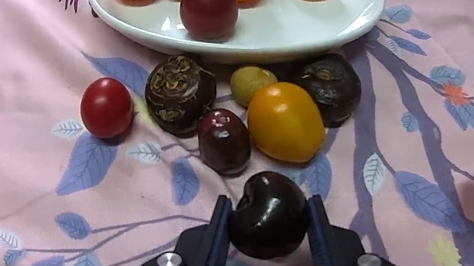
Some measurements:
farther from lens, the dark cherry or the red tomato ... The red tomato.
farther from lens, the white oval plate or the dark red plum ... The white oval plate.
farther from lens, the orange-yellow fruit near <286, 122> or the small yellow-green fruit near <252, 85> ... The small yellow-green fruit.
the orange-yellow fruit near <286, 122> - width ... 3.7 cm.
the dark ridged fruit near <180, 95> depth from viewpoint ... 15.7 cm.
